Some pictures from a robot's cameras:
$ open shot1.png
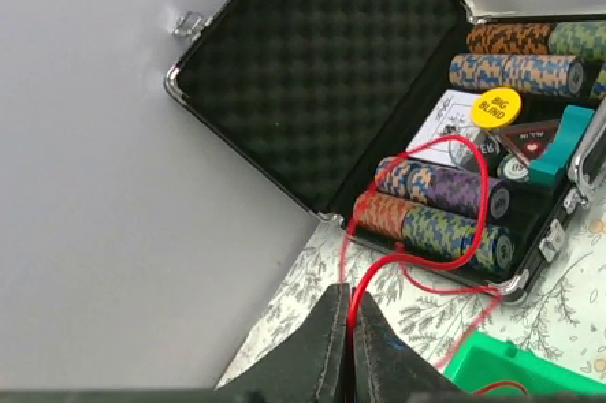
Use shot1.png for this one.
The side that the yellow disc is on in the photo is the right.
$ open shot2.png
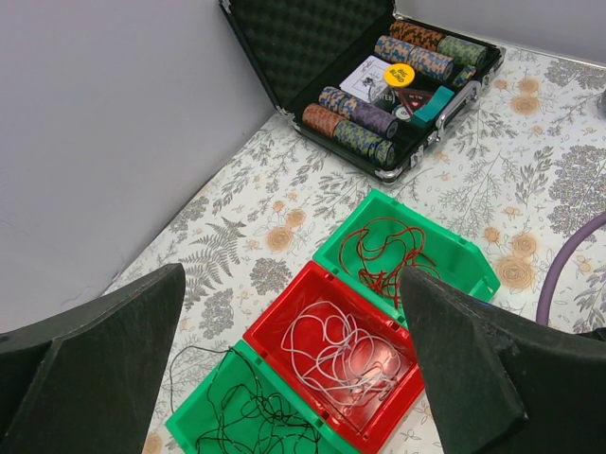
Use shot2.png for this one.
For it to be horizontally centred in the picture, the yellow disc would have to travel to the left.
